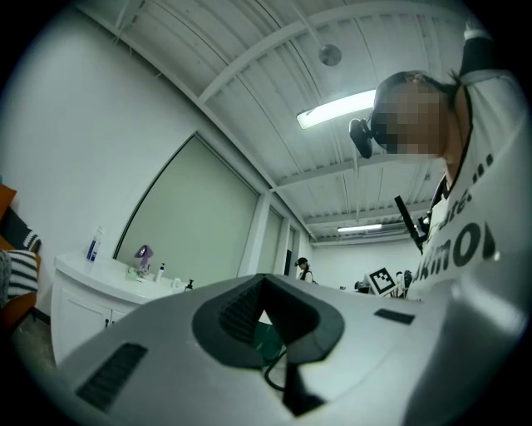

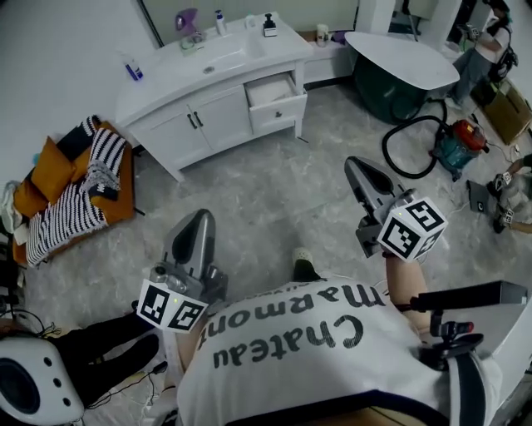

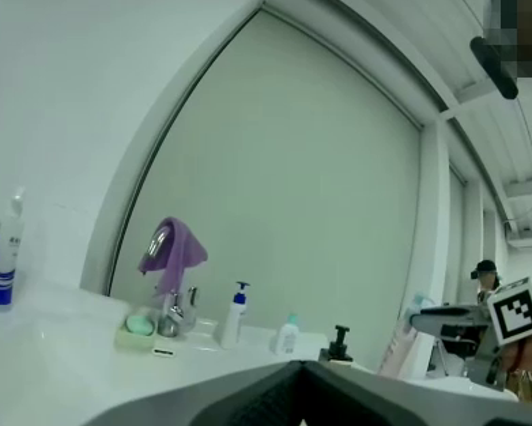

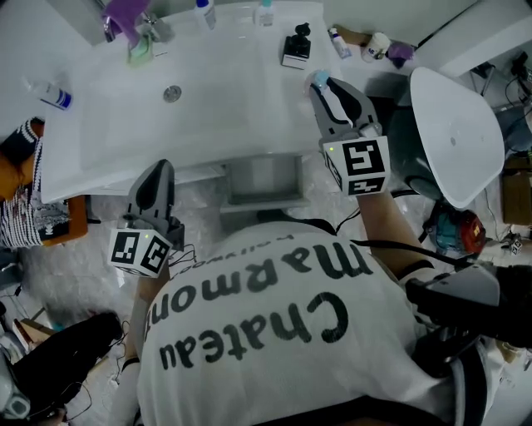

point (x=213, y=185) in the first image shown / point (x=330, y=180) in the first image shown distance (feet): 6.9
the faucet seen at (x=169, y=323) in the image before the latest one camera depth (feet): 1.4
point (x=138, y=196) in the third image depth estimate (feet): 2.4
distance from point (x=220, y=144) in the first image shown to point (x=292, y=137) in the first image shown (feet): 3.5
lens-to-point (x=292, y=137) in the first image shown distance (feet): 5.6
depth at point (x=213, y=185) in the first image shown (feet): 5.6
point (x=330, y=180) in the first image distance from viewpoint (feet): 7.4
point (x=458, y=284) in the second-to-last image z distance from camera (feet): 4.6
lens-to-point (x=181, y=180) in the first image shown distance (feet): 4.4
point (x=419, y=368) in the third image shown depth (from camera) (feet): 2.7
